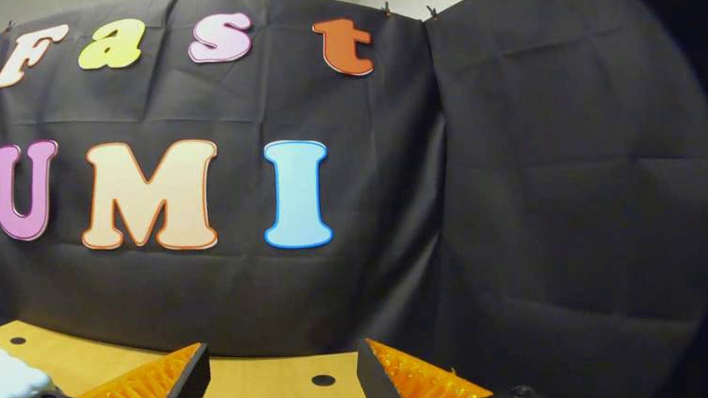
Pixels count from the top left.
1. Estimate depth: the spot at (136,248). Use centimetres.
~57.3 cm
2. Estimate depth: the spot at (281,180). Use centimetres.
~74.6 cm
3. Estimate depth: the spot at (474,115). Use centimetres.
~86.8 cm
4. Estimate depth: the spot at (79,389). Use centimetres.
~29.1 cm
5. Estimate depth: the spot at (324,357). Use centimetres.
~72.0 cm
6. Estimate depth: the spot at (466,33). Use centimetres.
~86.8 cm
